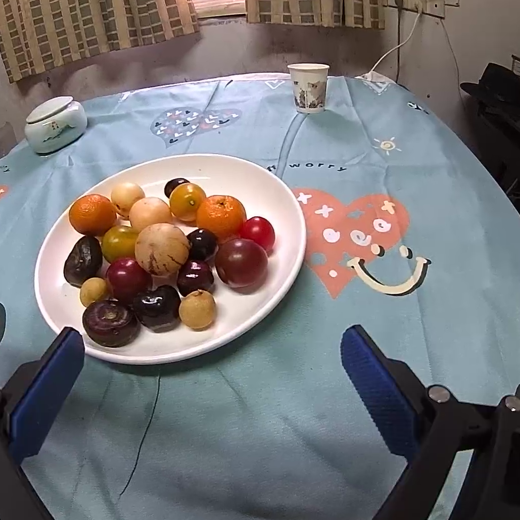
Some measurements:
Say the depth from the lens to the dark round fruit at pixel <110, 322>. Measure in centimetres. Roughly 21.6 centimetres.
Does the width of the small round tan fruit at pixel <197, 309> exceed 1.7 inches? nope
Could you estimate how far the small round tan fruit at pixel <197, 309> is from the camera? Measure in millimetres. Close to 220 millimetres.
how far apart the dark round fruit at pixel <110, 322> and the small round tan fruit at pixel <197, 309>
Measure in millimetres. Around 66 millimetres, point to point.
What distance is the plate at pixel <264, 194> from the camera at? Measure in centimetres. Approximately 31.2 centimetres.
